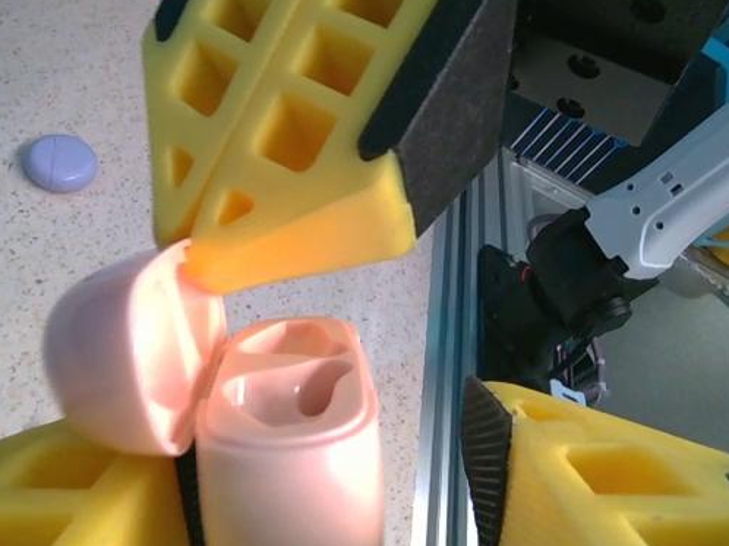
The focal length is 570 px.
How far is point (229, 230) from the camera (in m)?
0.085
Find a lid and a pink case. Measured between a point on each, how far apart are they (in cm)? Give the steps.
Lid: at (125, 356), depth ≈ 6.3 cm
Pink case: at (293, 436), depth ≈ 6.0 cm
Gap in the image plane ≈ 2.0 cm
Depth gap = 6.3 - 6.0 = 0.3 cm
Distance = √(gap in the image plane² + depth gap²) = √(2.0² + 0.3²) = 2.0 cm
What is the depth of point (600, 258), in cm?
41.8
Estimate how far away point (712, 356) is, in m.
0.667
